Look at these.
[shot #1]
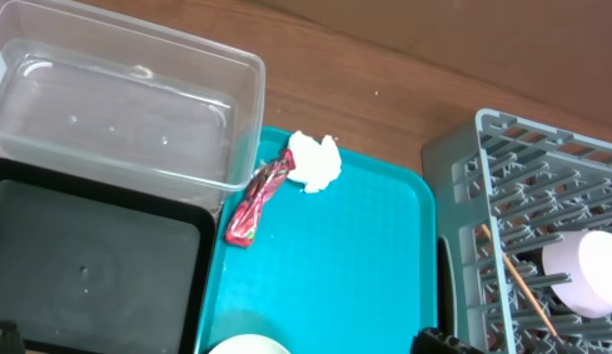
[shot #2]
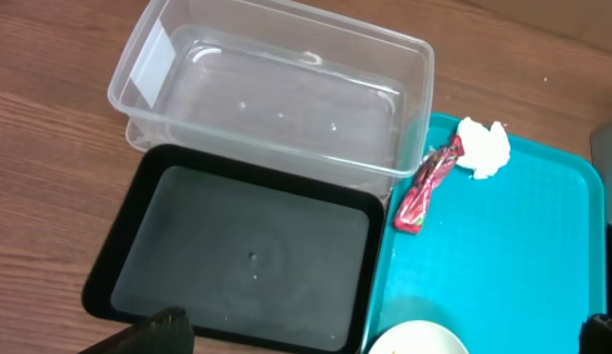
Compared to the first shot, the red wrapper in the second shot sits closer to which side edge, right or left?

Right

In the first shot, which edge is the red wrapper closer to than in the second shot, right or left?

Left

